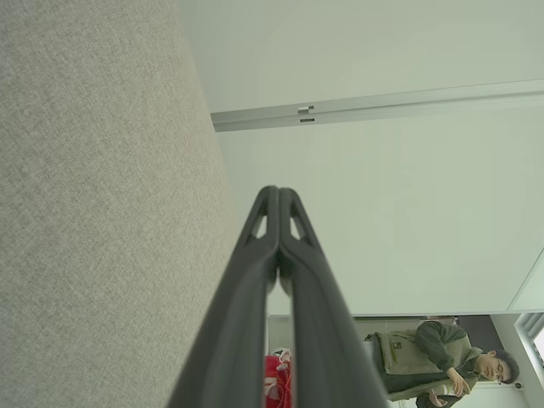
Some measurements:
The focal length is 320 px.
metal rail position in the image	(439, 95)
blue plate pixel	No blue plate in this image
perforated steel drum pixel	No perforated steel drum in view
